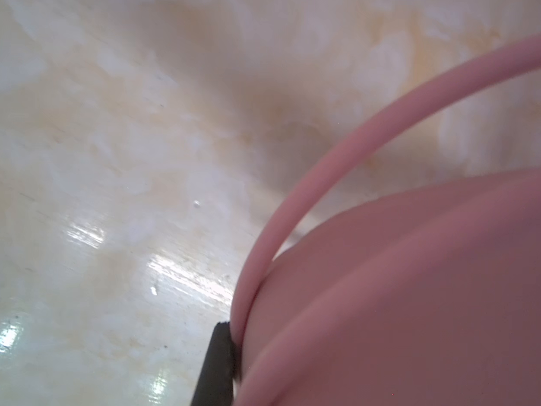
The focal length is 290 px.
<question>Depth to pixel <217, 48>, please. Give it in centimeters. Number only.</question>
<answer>12</answer>
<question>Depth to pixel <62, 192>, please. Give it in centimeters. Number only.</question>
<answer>13</answer>
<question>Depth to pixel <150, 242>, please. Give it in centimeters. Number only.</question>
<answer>15</answer>
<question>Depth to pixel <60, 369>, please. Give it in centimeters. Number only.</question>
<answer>17</answer>
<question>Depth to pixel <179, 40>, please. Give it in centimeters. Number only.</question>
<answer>11</answer>
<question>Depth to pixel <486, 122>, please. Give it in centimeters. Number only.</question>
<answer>16</answer>
